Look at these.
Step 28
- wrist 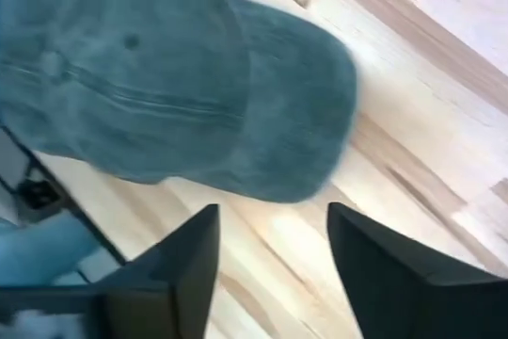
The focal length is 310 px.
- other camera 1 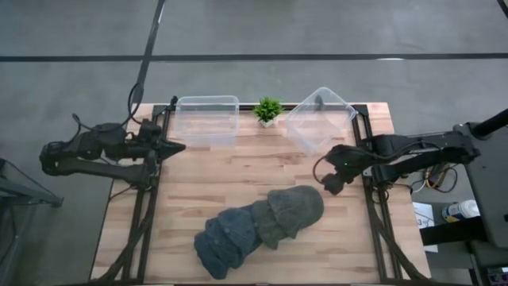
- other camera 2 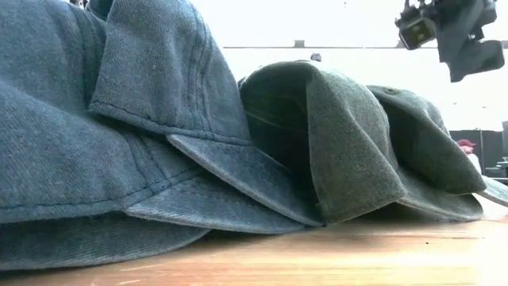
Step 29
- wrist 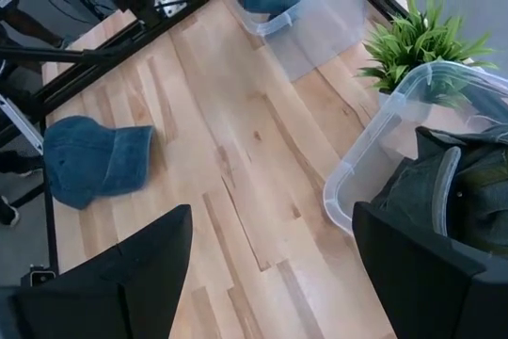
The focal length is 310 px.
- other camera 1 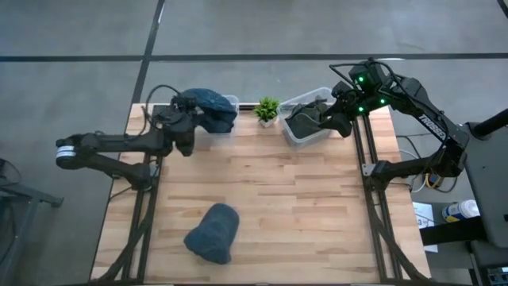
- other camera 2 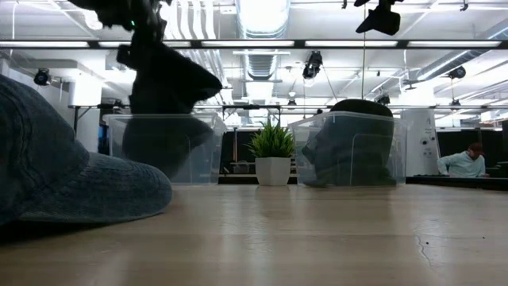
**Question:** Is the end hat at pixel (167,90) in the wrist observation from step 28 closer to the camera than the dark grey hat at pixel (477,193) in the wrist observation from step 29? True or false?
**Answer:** true

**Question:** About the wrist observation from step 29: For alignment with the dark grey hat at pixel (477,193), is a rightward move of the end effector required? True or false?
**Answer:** true

